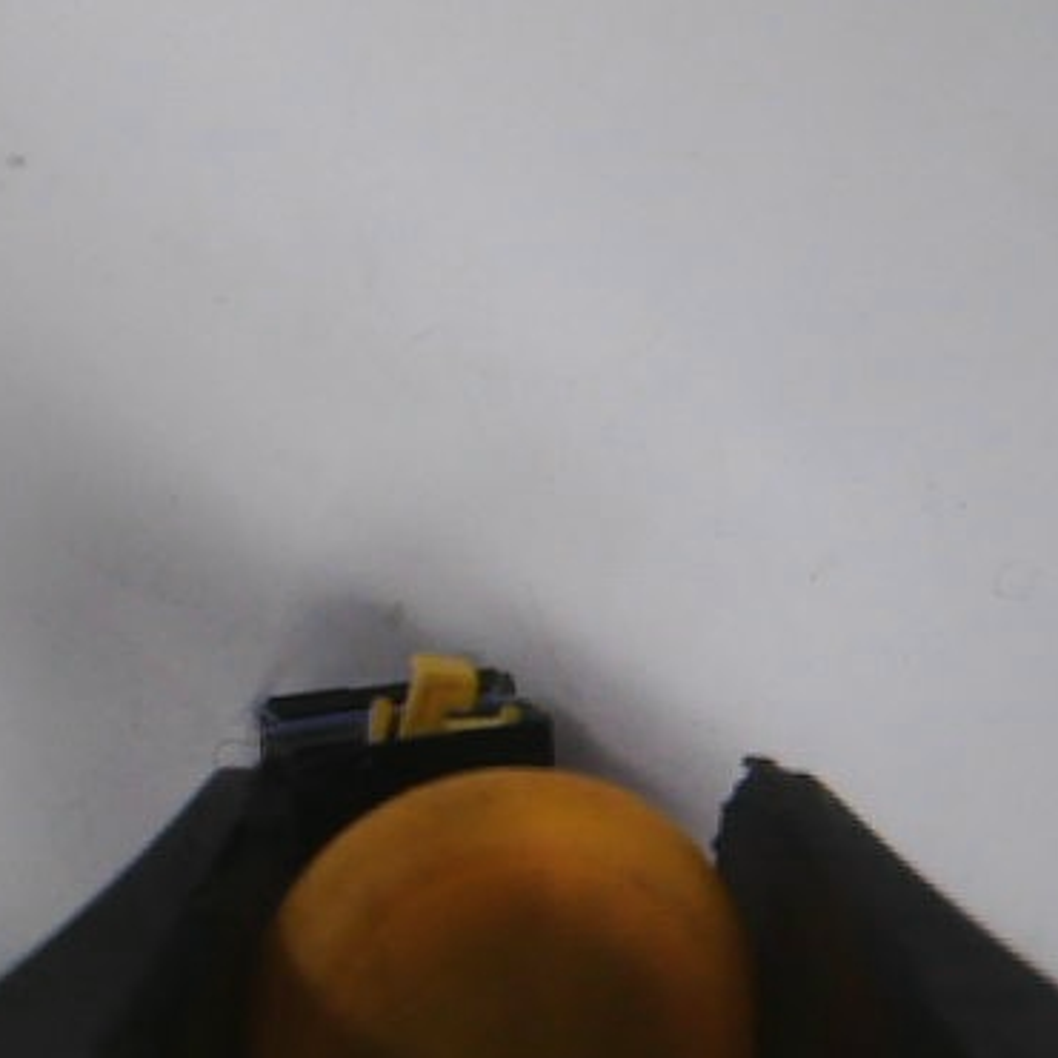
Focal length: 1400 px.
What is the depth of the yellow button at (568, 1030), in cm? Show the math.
Actual size ≈ 3.7 cm
Edge pixels: (253, 1030), (750, 1030)
Size in pixels = 750 - 253 = 497 px
Distance from the camera = focal length × actual size / size in pixels = 1400 × 3.7 / 497 = 10.4 cm
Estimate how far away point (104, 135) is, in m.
0.17
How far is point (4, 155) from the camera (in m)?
0.16
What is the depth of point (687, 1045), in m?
0.10
